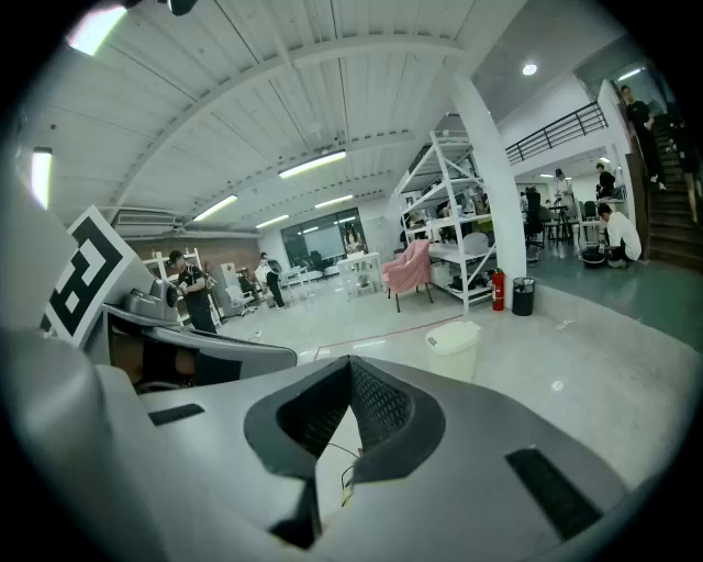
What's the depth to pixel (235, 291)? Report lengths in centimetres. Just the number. 397.9
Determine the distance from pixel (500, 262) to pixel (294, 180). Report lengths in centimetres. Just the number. 405.4
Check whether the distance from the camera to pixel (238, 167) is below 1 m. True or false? False.
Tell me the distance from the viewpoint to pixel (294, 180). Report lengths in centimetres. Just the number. 337.7
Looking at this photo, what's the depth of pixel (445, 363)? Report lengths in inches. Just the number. 30.1
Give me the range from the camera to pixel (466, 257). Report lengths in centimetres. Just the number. 154.4
